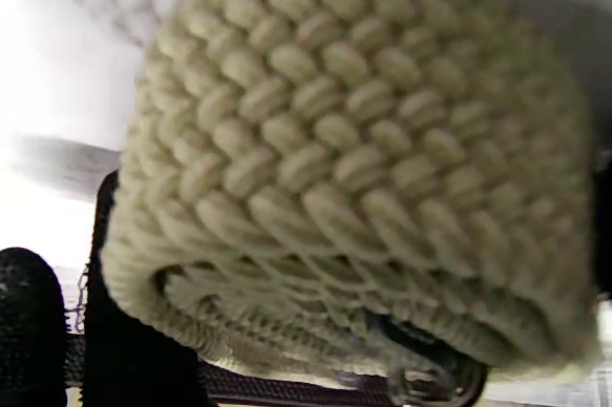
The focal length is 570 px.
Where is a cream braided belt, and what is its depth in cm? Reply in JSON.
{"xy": [353, 233], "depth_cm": 5.2}
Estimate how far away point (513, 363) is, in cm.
7.0
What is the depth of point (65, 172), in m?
0.118
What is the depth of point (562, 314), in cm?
5.9
